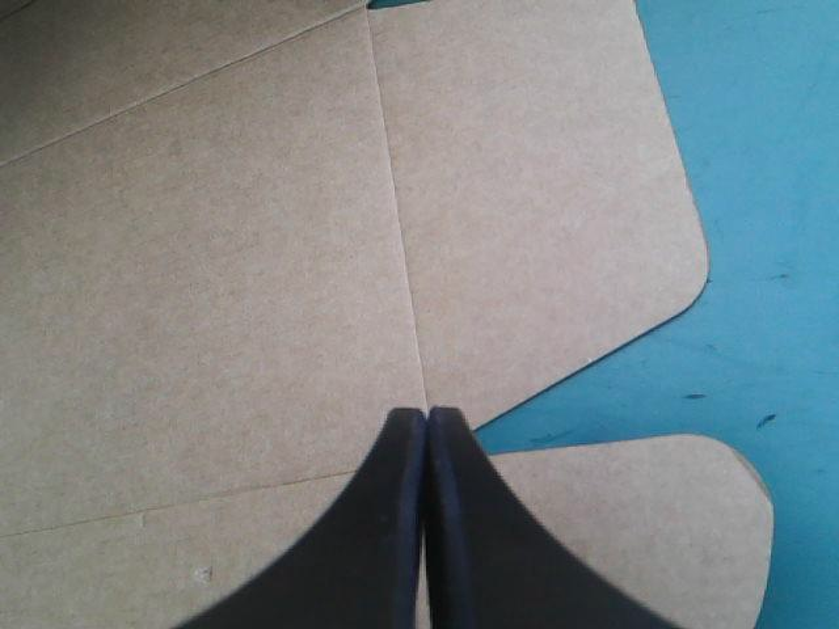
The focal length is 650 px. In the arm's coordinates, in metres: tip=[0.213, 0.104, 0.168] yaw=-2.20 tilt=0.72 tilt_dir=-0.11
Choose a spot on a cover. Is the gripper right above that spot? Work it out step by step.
Cover: pixel (669, 243)
Going straight down, the gripper lands at: (535, 454)
Error right in the picture ≈ 0.044 m
Error up in the picture ≈ 0.064 m
Picture right, in the arm's axes = (cos(yaw), sin(yaw)) = (cos(-2.20), sin(-2.20)) = (-0.589, -0.808)
Picture up, in the arm's axes = (-sin(yaw), cos(yaw)) = (0.808, -0.589)
Move = error right · picture right + error up · picture up = 0.044 · (-0.589, -0.808) + 0.064 · (0.808, -0.589) = (0.026, -0.073) m
New position = tip + move = (0.213, 0.104) + (0.026, -0.073) = (0.239, 0.031) m
Length of the move = √(0.026² + (-0.073)²) = 0.077 m
Lined up (within 0.02 m)? 0.077 ≥ 0.02, so no
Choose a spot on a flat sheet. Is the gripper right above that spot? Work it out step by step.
Flat sheet: pixel (197, 262)
Going straight down, the gripper lands at: (535, 454)
Error right in the picture ≈ -0.142 m
Error up in the picture ≈ 0.075 m
Picture right, in the arm's axes = (cos(yaw), sin(yaw)) = (cos(-2.20), sin(-2.20)) = (-0.589, -0.808)
Picture up, in the arm's axes = (-sin(yaw), cos(yaw)) = (0.808, -0.589)
Move = error right · picture right + error up · picture up = -0.142 · (-0.589, -0.808) + 0.075 · (0.808, -0.589) = (0.144, 0.071) m
New position = tip + move = (0.213, 0.104) + (0.144, 0.071) = (0.357, 0.175) m
Length of the move = √(0.144² + 0.071²) = 0.161 m
Lined up (within 0.02 m)? 0.161 ≥ 0.02, so no
